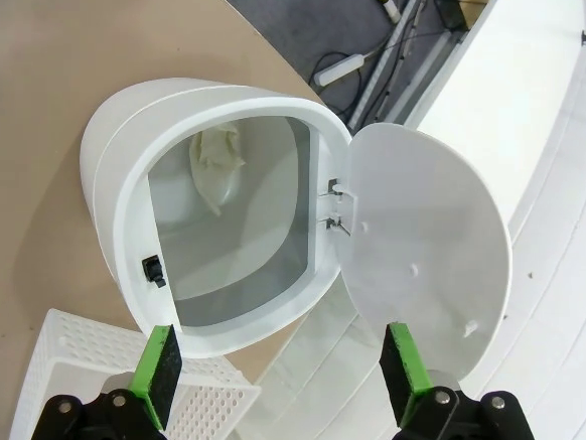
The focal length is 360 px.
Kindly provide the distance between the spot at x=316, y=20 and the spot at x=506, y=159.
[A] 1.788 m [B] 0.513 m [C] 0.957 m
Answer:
[C] 0.957 m
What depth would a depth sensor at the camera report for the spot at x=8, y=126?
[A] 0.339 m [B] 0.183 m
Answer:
[B] 0.183 m
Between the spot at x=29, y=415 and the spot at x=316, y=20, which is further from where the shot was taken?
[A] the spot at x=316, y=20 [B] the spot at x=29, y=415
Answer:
[A] the spot at x=316, y=20
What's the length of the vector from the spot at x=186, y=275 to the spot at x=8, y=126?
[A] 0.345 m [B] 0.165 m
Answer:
[B] 0.165 m
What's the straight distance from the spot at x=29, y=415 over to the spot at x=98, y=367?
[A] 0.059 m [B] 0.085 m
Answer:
[B] 0.085 m
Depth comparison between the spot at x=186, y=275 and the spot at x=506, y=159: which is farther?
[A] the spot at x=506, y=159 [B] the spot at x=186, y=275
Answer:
[A] the spot at x=506, y=159
